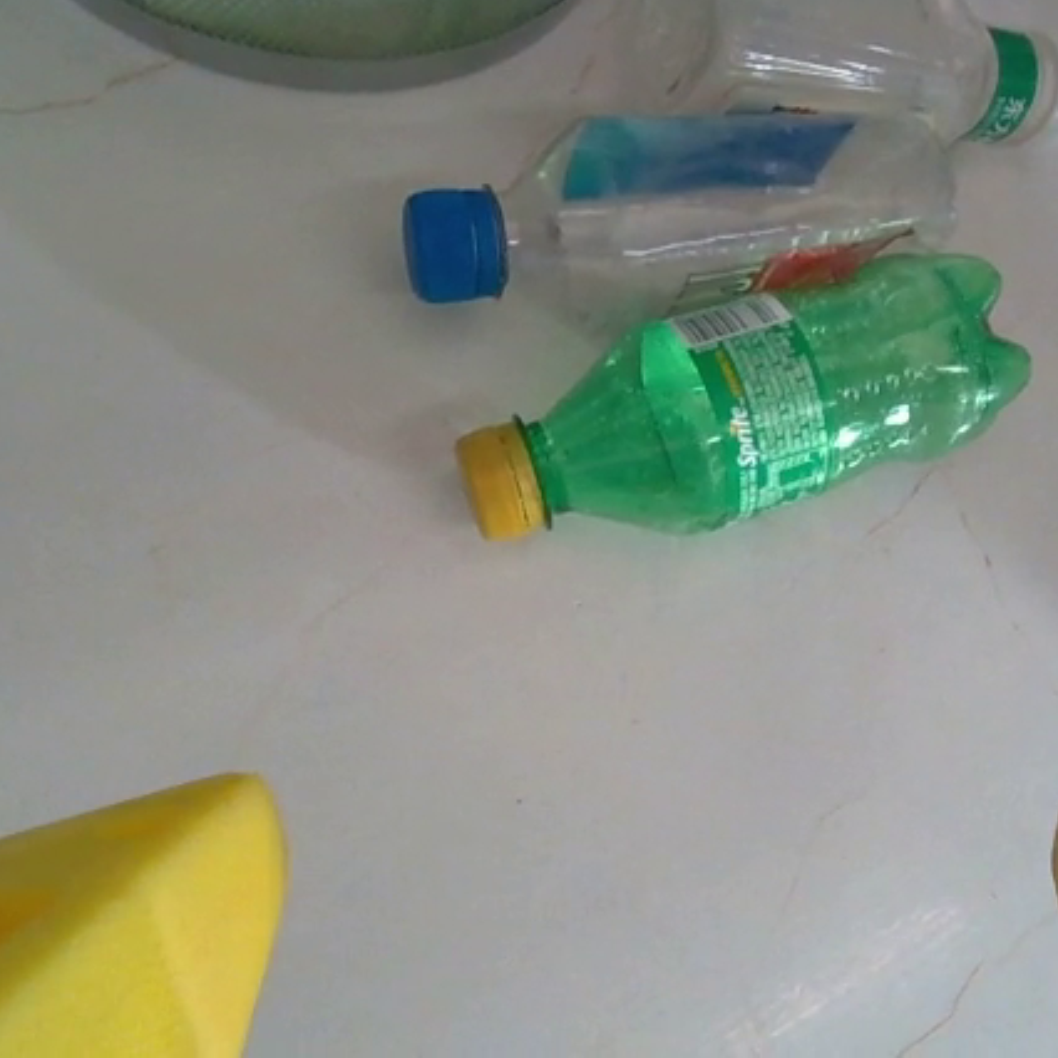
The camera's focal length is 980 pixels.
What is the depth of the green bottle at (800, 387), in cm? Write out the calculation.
True span ~ 15.0 cm
Opposite edges: (471, 494), (989, 327)
Span in pixels = sqrt((989 - 471)**2 + (494 - 327)**2) = 544 px
Distance from the camera = focal length * true span / span in pixels = 980 * 15.0 / 544 = 27.0 cm
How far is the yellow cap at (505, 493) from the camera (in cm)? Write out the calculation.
True span ~ 2.8 cm
Opposite edges: (484, 431), (519, 535)
Span in pixels = sqrt((519 - 484)**2 + (535 - 431)**2) = 110 px
Distance from the camera = focal length * true span / span in pixels = 980 * 2.8 / 110 = 24.9 cm
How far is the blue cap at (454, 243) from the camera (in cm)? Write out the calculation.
True span ~ 2.9 cm
Opposite edges: (454, 189), (454, 301)
Span in pixels = 301 - 189 = 112 px
Distance from the camera = focal length * true span / span in pixels = 980 * 2.9 / 112 = 25.4 cm
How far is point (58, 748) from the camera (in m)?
0.23
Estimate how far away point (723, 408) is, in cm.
24.6
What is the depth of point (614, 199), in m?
0.26
